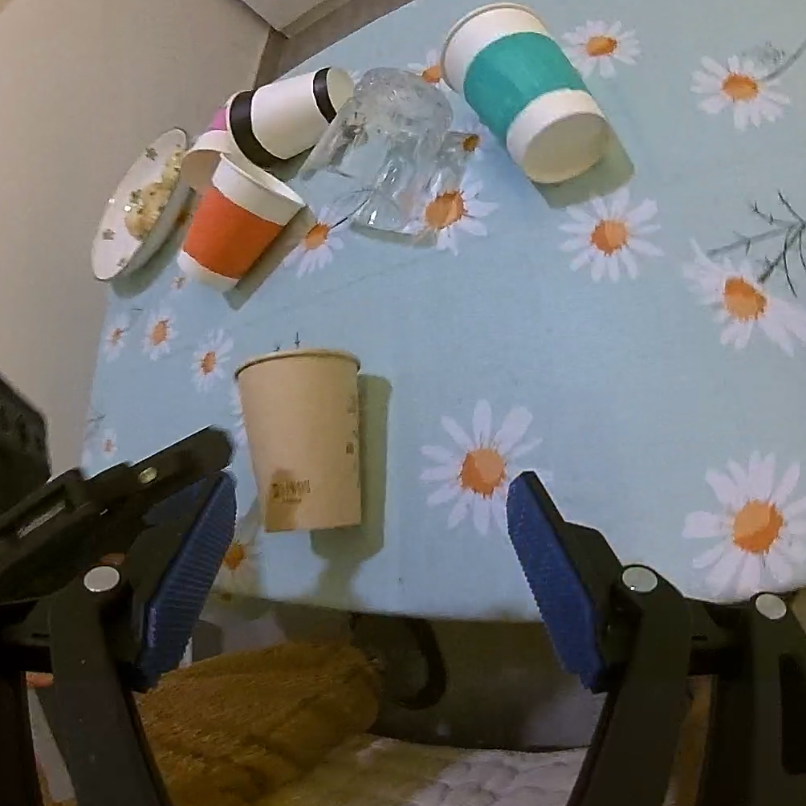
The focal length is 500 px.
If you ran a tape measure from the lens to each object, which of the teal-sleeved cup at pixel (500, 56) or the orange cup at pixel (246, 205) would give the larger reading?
the orange cup

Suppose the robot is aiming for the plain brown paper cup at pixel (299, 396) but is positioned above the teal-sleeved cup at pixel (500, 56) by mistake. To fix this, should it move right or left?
left

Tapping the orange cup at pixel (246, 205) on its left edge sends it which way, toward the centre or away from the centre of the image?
toward the centre

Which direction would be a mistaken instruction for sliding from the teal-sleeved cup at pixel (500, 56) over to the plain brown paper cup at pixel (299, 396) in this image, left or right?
right

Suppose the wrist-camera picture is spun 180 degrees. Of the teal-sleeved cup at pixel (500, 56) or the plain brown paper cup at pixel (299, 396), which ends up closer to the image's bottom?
the teal-sleeved cup

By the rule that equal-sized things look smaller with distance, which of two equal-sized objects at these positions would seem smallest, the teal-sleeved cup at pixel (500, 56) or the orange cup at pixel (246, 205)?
the orange cup

